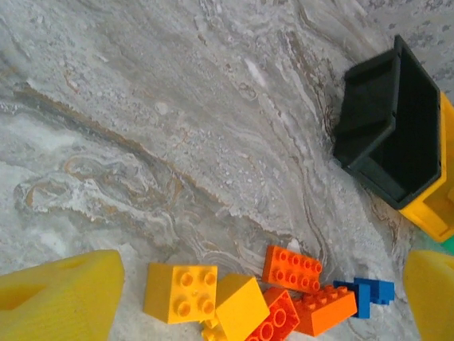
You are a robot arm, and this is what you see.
- From the camera's view, to catch the blue brick seen at (374, 289) before it topples sideways into the yellow brick seen at (183, 292), put the support on its right or left side? Return JSON.
- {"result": "left"}
- If the orange-red brick seen at (292, 268) were shoved sideways into the yellow brick seen at (183, 292), which side of the orange-red brick seen at (292, 268) would take the hit, right or left, as the camera sees it? Return JSON.
- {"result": "left"}
- Would the claim 'the orange-red brick seen at (292, 268) sits to the left of the blue brick seen at (374, 289) from the camera's view' be a mistake? Return JSON.
- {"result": "no"}
